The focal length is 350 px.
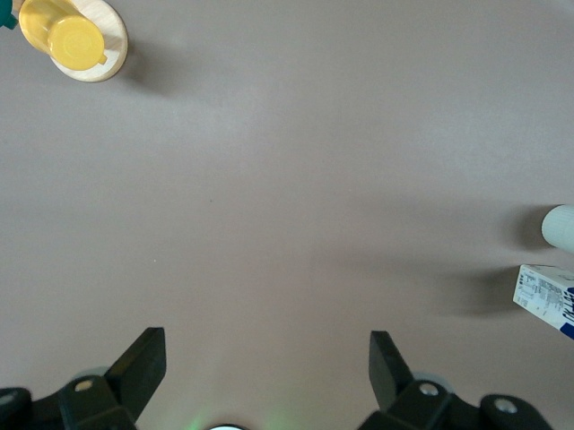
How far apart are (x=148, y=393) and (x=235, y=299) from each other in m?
0.527

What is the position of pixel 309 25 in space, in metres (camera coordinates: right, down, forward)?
(0.032, -0.312, 0.556)

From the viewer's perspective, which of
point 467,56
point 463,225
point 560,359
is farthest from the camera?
point 560,359

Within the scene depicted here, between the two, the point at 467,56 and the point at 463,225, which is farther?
the point at 463,225

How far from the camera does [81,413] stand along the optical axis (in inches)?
3.60

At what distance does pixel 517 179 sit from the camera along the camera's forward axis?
592 millimetres

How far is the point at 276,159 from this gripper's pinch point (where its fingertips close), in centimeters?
46.5

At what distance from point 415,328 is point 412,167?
301 mm

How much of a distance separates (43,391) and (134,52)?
2.253 ft

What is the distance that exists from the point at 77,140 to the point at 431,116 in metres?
0.610

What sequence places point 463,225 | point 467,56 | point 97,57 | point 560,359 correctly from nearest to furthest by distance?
point 97,57 < point 467,56 < point 463,225 < point 560,359

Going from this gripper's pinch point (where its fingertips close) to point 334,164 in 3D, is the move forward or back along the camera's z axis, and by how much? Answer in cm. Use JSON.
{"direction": "forward", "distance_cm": 43.3}

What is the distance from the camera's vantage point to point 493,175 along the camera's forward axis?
591 mm

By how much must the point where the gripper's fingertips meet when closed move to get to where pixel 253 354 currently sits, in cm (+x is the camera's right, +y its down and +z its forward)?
(-6.0, 20.0, 50.7)

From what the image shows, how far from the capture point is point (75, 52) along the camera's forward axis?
0.438m

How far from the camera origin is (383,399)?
12.9 centimetres

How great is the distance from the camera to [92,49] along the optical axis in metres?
0.448

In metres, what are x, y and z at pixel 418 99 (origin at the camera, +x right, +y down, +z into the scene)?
(0.213, -0.197, 0.572)

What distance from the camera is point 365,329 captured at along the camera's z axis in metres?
0.653

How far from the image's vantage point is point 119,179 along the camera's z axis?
2.017 ft

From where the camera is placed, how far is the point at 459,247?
0.617 metres

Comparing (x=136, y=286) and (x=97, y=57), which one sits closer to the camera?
(x=97, y=57)

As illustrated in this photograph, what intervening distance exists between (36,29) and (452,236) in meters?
0.683

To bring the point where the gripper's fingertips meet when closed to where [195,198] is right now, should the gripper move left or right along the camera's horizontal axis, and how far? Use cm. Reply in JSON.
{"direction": "left", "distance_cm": 15.8}

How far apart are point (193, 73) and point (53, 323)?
549 mm

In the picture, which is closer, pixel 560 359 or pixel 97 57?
pixel 97 57

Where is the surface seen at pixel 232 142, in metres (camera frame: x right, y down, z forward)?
(-0.098, -0.130, 0.596)
